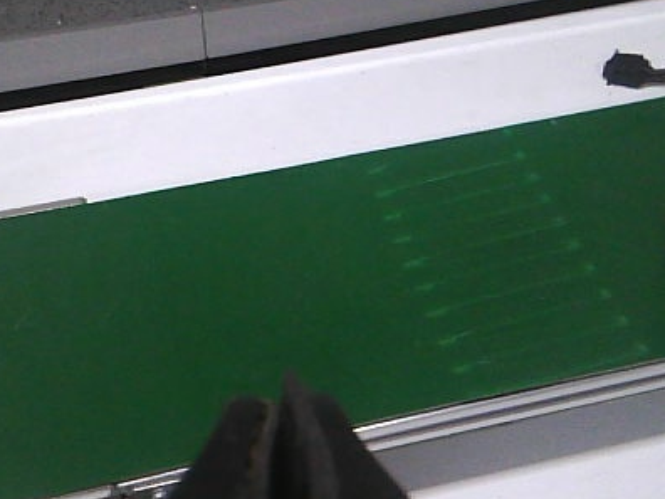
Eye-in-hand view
(1) Camera distance of the spot at 313,409?
Solution: About 10.8 centimeters.
(2) Say the depth of the spot at 170,86.
Solution: About 56.0 centimeters.
(3) Compute the depth of the spot at 57,126 in camera coordinates.
Solution: About 53.3 centimeters.
(4) For the log: distance between the spot at 57,126 and the spot at 180,315?
Solution: About 23.7 centimeters.
(5) Estimate, in the real 3D scene, the distance from the spot at 170,86 to the spot at 157,205.
Solution: About 18.9 centimeters.
